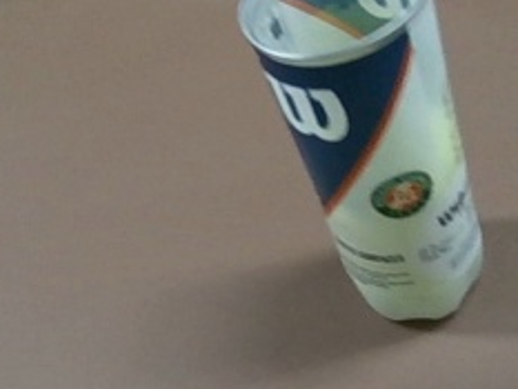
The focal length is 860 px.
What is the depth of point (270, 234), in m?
0.547
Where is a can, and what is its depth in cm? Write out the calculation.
Location: (381, 174)
Edge pixels: (294, 145), (455, 113)
Size in the image = √((455 - 294)² + (145 - 113)²) = 164 px
Physical size ≈ 7.1 cm
Depth = focal length × physical size / size in the image = 860 × 7.1 / 164 = 37.2 cm
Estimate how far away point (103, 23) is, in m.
0.753
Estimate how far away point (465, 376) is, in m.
0.445
